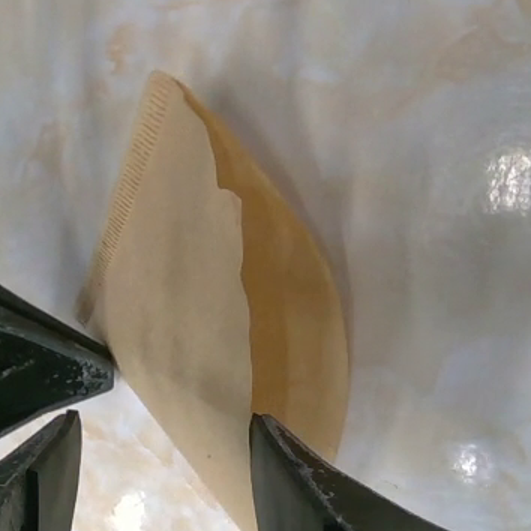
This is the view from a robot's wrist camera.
> How far is the tan paper filter in front of your fingers, counting only the direction they point? (Unit: cm) Digits only.
3.4
> What's the horizontal offset of the tan paper filter from the tool tip in this view? (Unit: cm) Digits only. Use signs: + is right.
+1.3
